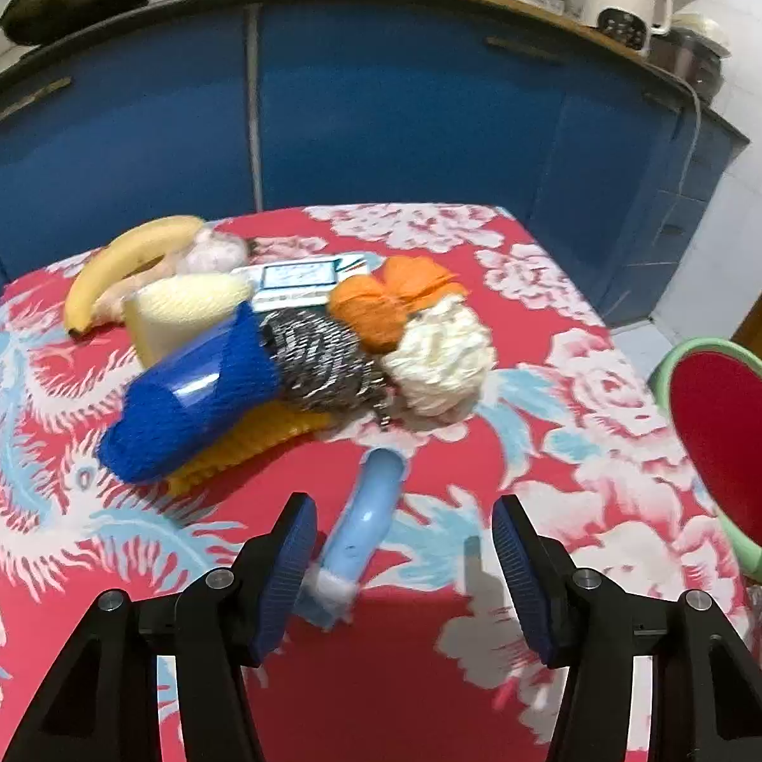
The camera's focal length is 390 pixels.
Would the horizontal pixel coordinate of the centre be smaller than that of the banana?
no
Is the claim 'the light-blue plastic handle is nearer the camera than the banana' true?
yes
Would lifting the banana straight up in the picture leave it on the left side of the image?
yes
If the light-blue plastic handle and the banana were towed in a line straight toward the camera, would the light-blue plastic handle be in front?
yes
